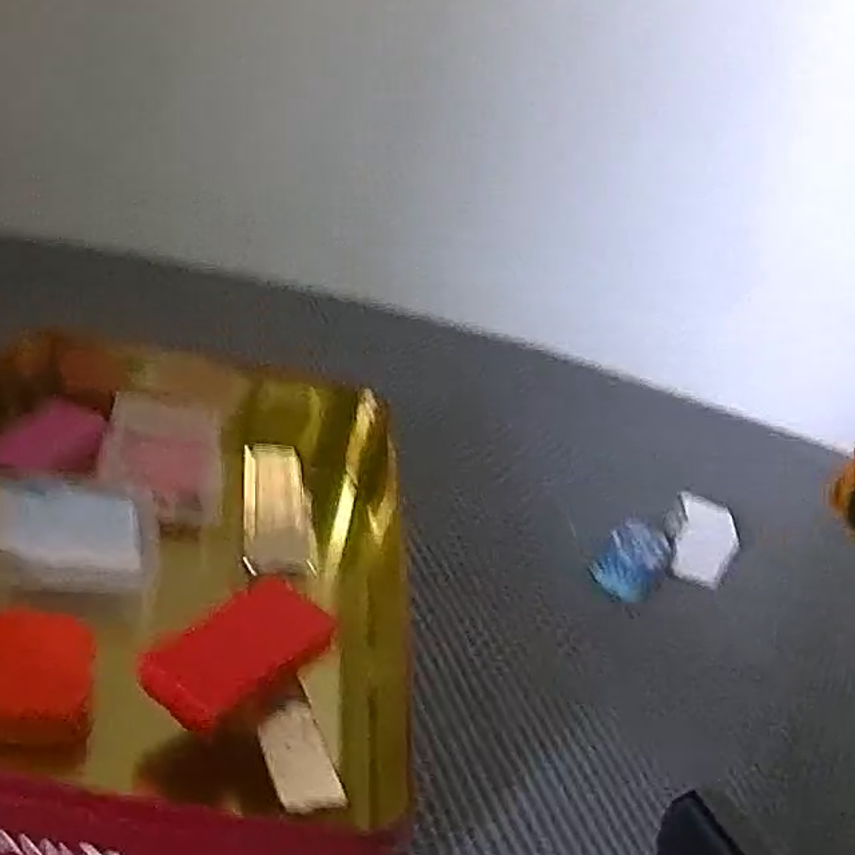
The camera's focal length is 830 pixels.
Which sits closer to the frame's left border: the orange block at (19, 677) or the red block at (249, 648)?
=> The orange block
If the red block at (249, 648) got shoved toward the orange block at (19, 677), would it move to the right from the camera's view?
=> No
